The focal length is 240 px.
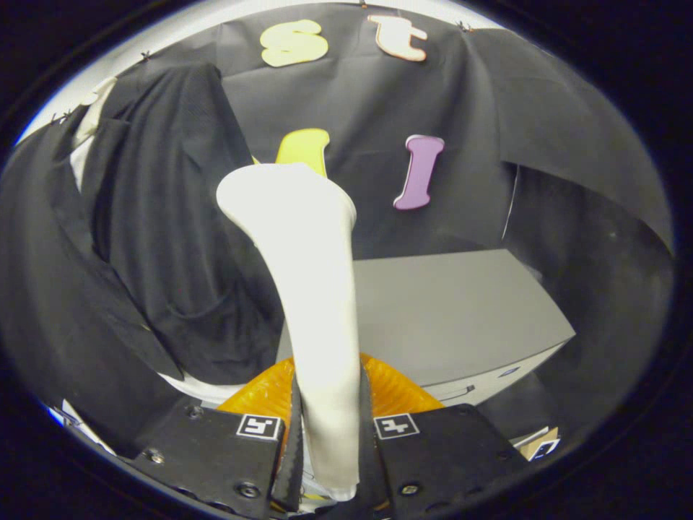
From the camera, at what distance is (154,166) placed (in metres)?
0.18

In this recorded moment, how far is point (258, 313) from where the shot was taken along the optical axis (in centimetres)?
32.8

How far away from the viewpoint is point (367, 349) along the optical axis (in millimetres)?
325

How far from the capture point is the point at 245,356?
0.34m

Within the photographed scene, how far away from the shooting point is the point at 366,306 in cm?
40.9

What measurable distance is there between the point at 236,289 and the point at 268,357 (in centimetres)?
16.6

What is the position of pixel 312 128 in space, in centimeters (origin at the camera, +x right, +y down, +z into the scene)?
(-8.9, -43.3, 57.2)

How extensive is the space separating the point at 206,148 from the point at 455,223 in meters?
0.84

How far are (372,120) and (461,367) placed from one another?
2.338ft

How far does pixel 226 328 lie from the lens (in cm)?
30.6

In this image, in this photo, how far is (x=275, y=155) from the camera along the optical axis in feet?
1.99

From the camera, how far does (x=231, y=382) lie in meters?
0.37

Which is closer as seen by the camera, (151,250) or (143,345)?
(151,250)

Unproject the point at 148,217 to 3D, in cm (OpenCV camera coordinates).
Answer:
(-23.8, -6.4, 20.7)

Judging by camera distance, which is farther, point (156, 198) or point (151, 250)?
point (151, 250)

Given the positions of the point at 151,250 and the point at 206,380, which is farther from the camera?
the point at 206,380

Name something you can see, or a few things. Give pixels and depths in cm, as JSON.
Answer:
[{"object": "dark garment", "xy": [168, 237], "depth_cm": 22.8}]
